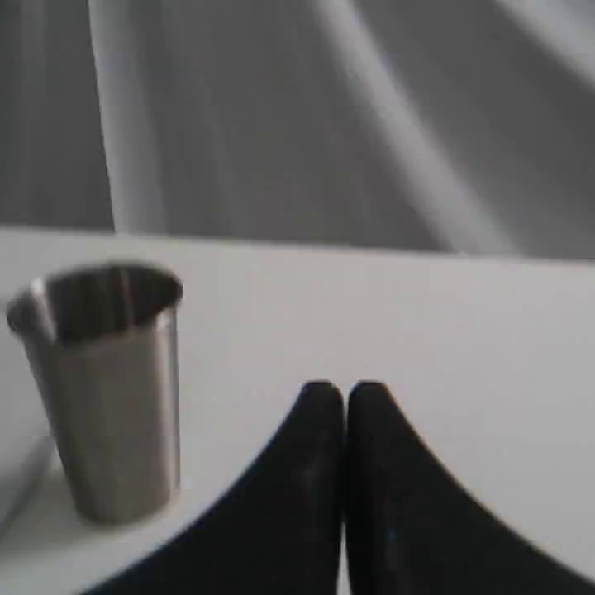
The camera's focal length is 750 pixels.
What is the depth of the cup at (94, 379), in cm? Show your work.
Real size ~ 14.8 cm
Edge pixels: (94, 266), (94, 521)
Size in the image = 521 - 266 = 255 px
Distance = focal length * real size / size in the image = 750 * 14.8 / 255 = 43.5 cm
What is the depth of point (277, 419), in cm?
52.0
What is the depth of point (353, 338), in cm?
61.3
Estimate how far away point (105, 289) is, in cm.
44.4
